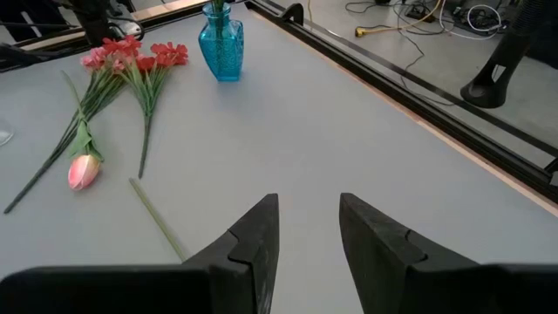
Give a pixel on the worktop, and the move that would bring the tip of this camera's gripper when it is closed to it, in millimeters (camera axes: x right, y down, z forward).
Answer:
[288, 131], offset (-3, -63, 347)

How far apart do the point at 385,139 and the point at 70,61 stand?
67.7 cm

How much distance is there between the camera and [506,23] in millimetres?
2641

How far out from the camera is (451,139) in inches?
17.29

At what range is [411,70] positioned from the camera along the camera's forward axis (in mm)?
2337

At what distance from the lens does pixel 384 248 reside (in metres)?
0.069

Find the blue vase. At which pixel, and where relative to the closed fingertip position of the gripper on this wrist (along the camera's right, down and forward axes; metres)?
(221, 48), offset (-0.119, -0.211, 0.381)

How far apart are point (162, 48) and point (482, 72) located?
2.068 metres

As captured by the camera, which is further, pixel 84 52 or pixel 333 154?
pixel 84 52

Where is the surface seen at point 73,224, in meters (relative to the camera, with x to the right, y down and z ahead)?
(-0.265, 0.083, 0.354)

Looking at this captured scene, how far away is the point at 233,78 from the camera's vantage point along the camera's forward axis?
54.7cm

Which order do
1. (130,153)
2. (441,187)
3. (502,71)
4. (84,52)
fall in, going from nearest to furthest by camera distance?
1. (441,187)
2. (130,153)
3. (84,52)
4. (502,71)

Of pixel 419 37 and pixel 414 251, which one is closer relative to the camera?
pixel 414 251

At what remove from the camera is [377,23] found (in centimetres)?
293.9

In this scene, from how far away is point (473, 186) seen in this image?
37.7 cm

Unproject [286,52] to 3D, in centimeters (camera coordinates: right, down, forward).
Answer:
(0.7, -23.2, 61.8)

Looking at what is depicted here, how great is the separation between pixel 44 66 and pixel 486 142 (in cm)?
85.4

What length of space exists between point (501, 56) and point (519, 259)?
189.8 centimetres

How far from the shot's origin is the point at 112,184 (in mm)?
393
